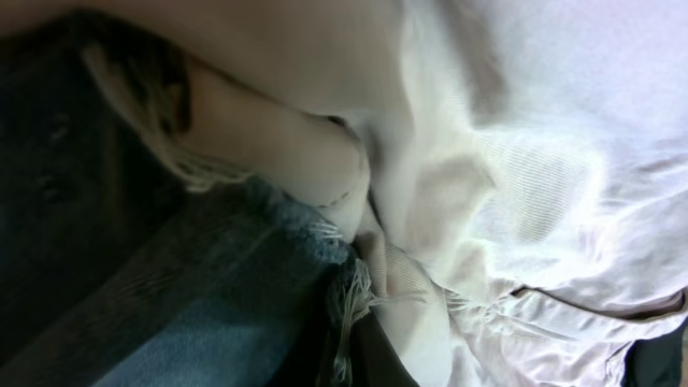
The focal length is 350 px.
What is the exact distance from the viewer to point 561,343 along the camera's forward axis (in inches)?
7.03

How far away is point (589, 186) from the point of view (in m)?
0.11

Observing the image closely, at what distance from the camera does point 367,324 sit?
0.08 meters

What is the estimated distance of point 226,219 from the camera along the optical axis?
70 mm

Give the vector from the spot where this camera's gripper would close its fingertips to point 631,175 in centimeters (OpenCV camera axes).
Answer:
(9.1, -4.0, 1.3)

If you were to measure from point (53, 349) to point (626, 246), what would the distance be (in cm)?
19.3

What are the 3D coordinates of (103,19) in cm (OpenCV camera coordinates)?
(-3.6, -2.6, 5.2)

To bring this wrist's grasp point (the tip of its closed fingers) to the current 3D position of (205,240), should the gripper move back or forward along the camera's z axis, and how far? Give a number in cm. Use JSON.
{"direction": "back", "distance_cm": 2.5}

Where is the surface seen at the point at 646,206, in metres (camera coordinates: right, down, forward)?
(0.115, 0.006, 0.130)

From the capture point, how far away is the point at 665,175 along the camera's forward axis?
0.357ft

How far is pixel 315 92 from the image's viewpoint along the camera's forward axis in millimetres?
61

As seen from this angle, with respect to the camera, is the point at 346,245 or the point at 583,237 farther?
the point at 583,237

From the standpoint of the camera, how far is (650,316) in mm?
163

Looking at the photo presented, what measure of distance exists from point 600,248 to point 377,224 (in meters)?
0.11

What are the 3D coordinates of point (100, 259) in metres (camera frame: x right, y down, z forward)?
(-0.045, 0.013, 0.065)

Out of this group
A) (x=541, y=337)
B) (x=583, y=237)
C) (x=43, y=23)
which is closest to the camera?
(x=43, y=23)

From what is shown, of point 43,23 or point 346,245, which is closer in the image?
point 43,23

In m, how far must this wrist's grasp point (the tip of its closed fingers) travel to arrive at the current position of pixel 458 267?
0.05

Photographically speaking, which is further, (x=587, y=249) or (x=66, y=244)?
(x=587, y=249)

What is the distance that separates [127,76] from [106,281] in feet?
0.13

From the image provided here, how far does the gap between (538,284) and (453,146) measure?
10.0 cm

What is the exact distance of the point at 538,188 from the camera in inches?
4.18

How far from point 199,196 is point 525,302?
0.15 meters

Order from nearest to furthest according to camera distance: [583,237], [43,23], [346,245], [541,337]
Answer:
[43,23], [346,245], [583,237], [541,337]

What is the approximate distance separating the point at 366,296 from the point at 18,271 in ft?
0.24

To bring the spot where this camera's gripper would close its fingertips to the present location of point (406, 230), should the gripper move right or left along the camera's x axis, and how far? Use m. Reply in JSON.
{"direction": "right", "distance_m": 0.018}

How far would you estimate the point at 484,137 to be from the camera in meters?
0.09
